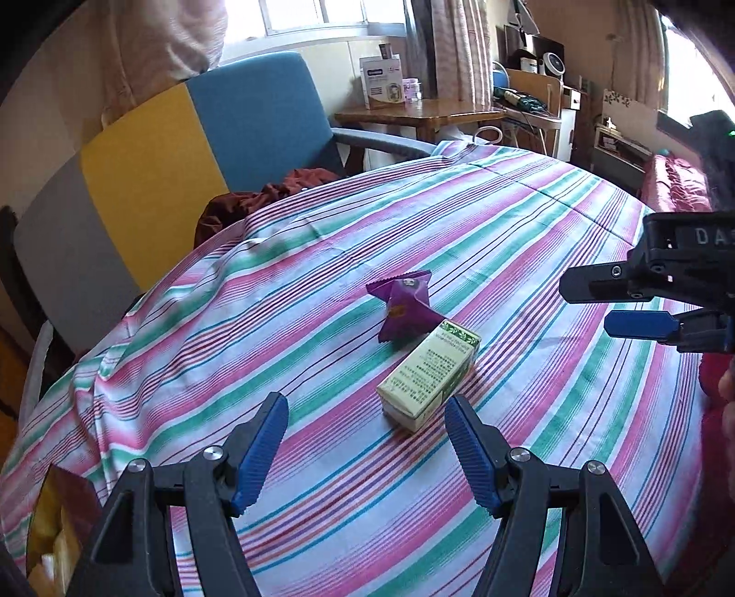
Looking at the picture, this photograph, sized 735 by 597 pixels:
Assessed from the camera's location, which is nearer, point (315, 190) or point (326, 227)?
point (326, 227)

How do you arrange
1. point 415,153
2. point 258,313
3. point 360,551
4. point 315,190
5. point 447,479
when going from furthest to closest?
point 415,153, point 315,190, point 258,313, point 447,479, point 360,551

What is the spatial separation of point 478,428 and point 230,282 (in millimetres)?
266

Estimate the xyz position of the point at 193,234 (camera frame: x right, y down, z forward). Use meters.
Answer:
(-0.492, -0.247, 0.673)

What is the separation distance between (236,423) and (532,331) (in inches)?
9.72

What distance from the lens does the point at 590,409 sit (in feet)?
0.495

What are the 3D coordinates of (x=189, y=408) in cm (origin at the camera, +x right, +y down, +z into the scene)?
(-15.0, 7.4, 19.8)

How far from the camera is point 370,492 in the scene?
14.9cm

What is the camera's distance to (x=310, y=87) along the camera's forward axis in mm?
640

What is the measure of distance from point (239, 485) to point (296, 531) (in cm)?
10.8

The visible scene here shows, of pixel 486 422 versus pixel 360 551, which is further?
pixel 486 422

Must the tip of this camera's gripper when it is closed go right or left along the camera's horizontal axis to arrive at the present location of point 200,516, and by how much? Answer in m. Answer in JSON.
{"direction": "left", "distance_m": 0.039}

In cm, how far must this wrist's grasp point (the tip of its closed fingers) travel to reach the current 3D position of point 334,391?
7.3

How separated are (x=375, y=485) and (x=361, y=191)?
37.1cm

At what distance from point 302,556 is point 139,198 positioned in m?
0.850

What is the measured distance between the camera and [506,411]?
6.62 inches

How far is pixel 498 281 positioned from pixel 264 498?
0.264 metres

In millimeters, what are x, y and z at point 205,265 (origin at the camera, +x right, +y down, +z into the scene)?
(-206, -72, 315)

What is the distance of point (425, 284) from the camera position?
22.1cm

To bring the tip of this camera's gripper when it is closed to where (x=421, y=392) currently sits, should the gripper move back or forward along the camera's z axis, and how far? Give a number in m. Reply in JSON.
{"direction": "forward", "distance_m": 0.027}

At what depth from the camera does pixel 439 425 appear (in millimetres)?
170

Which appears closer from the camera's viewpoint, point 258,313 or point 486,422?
point 486,422

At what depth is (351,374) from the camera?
20.6 centimetres

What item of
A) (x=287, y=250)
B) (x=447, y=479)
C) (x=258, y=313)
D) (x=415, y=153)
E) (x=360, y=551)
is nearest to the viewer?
(x=360, y=551)

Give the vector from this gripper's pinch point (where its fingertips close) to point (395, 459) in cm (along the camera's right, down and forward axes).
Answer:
(1.9, 5.2, 3.1)

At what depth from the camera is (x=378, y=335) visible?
0.208 m

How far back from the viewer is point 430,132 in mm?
704
